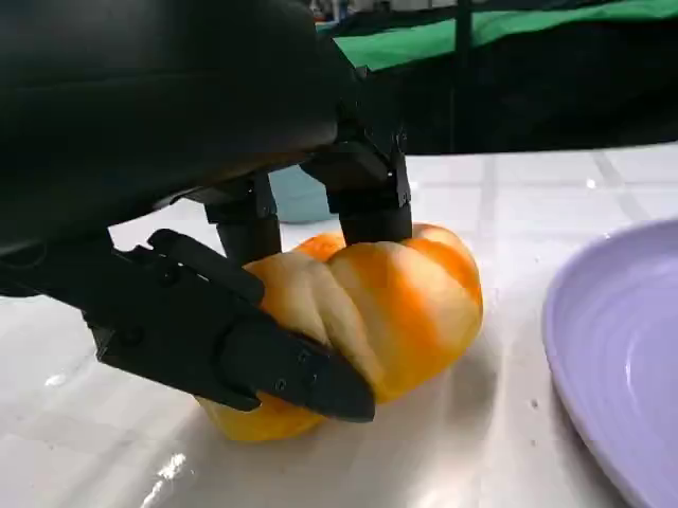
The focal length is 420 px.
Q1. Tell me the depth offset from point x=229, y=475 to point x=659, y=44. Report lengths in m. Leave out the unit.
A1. 0.375

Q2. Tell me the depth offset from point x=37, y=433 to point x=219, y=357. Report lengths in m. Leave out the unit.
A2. -0.077

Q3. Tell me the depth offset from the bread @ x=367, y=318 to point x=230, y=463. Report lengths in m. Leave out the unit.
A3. 0.021

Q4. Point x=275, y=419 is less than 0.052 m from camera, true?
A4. No

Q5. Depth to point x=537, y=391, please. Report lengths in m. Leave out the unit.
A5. 0.153

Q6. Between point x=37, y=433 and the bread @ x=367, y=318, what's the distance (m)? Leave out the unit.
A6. 0.148

